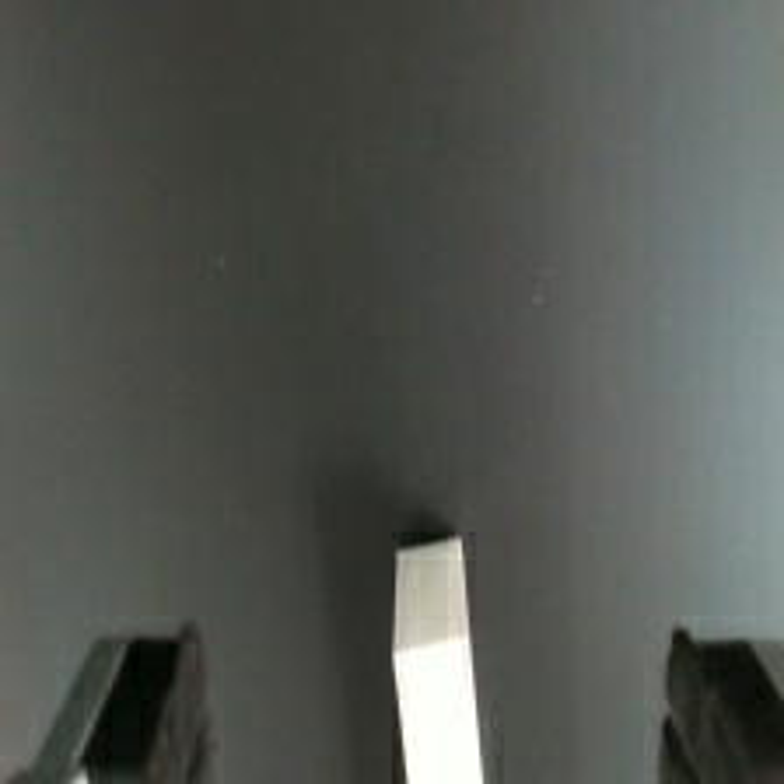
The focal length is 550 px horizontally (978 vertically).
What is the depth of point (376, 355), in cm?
16.6
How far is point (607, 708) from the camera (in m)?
0.188
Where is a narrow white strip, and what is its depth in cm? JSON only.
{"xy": [428, 666], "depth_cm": 15.2}
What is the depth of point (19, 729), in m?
0.200
